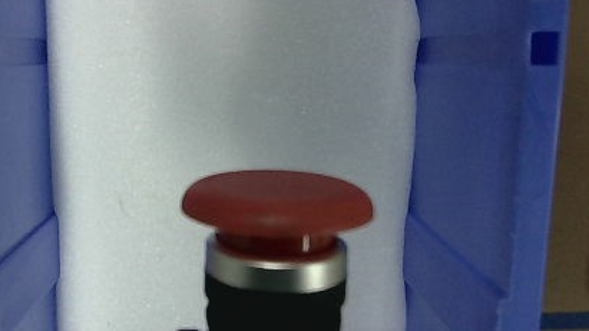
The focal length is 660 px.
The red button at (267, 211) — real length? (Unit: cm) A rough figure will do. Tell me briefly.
Roughly 4 cm at its longest.
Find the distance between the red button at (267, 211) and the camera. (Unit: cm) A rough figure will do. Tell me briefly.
Somewhere near 14 cm.
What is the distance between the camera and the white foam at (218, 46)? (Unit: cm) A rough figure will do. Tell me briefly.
About 31 cm.
